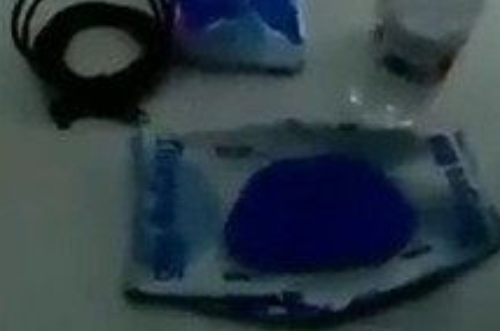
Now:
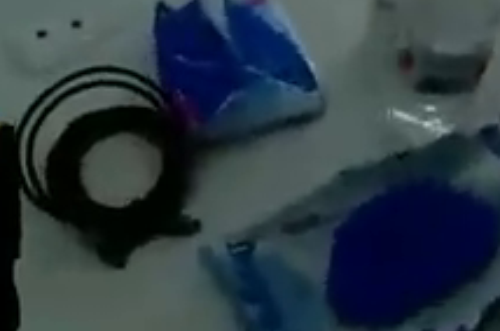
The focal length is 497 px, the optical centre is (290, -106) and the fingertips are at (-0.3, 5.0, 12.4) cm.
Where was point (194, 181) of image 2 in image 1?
[160, 86]
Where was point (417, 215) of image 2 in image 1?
[341, 188]
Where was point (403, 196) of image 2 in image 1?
[335, 166]
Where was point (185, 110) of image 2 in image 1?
[177, 20]
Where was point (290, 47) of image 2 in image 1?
[291, 9]
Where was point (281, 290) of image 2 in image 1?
[187, 196]
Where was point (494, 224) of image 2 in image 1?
[410, 224]
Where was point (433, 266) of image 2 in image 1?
[335, 239]
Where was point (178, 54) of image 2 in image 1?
out of view
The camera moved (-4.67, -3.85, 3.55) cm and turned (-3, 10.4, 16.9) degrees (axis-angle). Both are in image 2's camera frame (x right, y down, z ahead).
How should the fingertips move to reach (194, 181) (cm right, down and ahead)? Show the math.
Match in image 1: (160, 86)
Lens distortion: too large to triangulate
Depth ≈ 28.4 cm
Right of the camera ≈ -6.3 cm
Down from the camera ≈ 19.0 cm
Offset = (right, down, depth) - fingertips = (-6.3, 19.0, 28.4) - (-0.3, 5.0, 12.4) = (-6.0, 14.0, 16.0) cm
Between the fingers? no
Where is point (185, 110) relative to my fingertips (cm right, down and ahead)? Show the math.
Match in image 1: (177, 20)
Lens distortion: too large to triangulate
Depth ≈ 31.4 cm
Right of the camera ≈ -7.2 cm
Down from the camera ≈ 14.9 cm
Offset = (right, down, depth) - fingertips = (-7.2, 14.9, 31.4) - (-0.3, 5.0, 12.4) = (-6.9, 9.9, 19.0) cm
Between the fingers? no
